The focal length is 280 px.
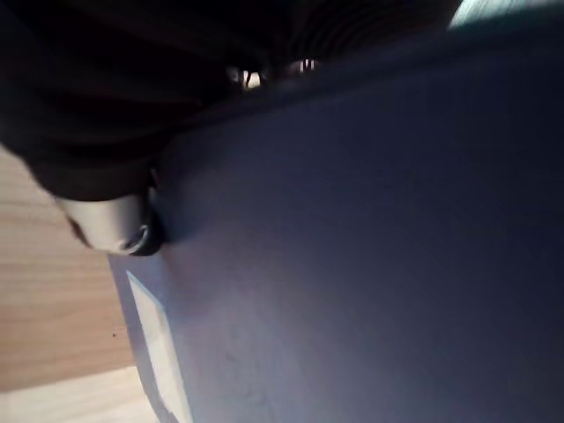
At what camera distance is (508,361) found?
0.119 ft

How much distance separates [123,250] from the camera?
94 mm

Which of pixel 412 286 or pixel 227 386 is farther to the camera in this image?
pixel 227 386

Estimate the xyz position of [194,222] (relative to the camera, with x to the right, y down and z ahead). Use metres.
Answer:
(-0.022, -0.001, 0.083)

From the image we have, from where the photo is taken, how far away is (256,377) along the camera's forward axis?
79 millimetres

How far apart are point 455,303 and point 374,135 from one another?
26mm

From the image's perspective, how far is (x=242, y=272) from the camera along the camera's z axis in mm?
72

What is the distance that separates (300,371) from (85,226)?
72 millimetres

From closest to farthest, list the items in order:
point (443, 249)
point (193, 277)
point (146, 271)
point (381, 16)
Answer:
point (443, 249), point (381, 16), point (193, 277), point (146, 271)

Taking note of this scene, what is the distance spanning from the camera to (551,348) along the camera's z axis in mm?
33

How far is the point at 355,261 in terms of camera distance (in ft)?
0.157

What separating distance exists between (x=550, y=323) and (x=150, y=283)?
133mm

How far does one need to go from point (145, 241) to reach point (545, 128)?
0.099 m

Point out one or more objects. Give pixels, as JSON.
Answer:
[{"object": "folder", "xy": [370, 247]}]

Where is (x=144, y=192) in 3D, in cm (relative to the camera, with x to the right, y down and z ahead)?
(-3.8, -1.0, 8.5)

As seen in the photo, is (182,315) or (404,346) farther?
(182,315)

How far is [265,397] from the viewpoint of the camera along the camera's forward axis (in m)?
0.079

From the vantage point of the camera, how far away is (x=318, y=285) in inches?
2.16
